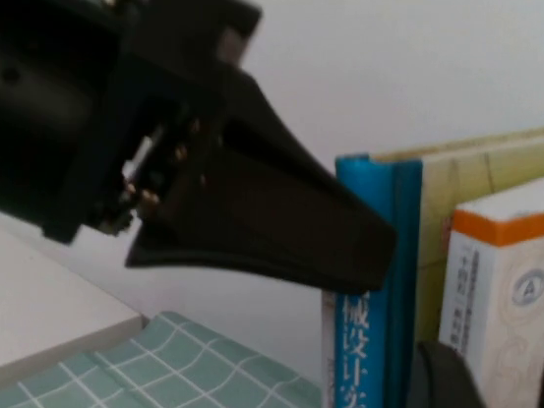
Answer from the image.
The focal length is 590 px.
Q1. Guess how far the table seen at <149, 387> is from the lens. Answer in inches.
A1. 19.5

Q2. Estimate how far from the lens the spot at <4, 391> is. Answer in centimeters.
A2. 48.5

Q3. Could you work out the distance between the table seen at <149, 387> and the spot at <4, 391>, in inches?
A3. 4.6

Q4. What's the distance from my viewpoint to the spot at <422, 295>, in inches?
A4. 7.1

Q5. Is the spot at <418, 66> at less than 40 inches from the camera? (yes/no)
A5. Yes.

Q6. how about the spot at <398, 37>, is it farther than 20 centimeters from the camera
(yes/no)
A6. Yes.

